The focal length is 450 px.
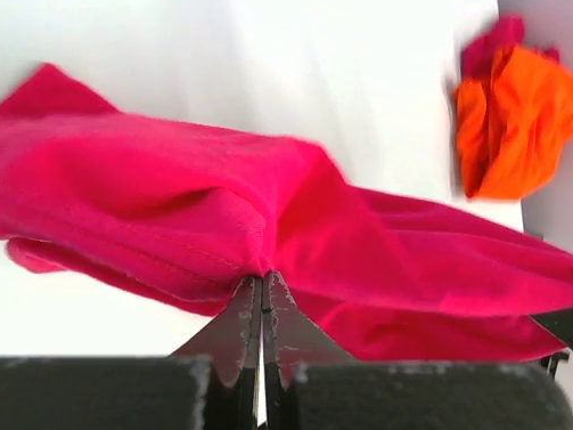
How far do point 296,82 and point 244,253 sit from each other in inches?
13.92

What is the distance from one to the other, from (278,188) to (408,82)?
422mm

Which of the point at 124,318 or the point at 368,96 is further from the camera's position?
the point at 368,96

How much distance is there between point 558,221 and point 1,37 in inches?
32.16

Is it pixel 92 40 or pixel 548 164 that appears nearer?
pixel 92 40

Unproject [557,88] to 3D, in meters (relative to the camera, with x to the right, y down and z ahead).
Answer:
(0.379, -0.177, 0.640)

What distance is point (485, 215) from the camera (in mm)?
686

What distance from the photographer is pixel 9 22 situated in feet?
1.00

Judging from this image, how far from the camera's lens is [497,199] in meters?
0.63

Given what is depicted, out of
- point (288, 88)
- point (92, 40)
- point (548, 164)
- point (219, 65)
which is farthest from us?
point (548, 164)

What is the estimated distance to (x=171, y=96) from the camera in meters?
0.38

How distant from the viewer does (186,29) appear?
1.260 feet

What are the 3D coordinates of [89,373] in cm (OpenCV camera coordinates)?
(-1.5, 1.2, 3.3)

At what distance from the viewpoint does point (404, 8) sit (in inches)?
21.94

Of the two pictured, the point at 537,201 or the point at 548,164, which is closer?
the point at 548,164

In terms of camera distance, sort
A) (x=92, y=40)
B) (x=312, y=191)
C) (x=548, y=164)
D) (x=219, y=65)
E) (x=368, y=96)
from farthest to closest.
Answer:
(x=548, y=164) → (x=368, y=96) → (x=219, y=65) → (x=92, y=40) → (x=312, y=191)

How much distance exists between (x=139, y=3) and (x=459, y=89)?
430 mm

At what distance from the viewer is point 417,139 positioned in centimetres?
58.0

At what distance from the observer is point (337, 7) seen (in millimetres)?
490

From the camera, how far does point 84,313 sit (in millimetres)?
341

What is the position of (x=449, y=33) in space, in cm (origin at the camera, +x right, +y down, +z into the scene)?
(22.0, -24.5, 61.5)

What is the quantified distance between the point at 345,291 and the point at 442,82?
1.610 feet

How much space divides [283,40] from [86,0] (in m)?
0.19
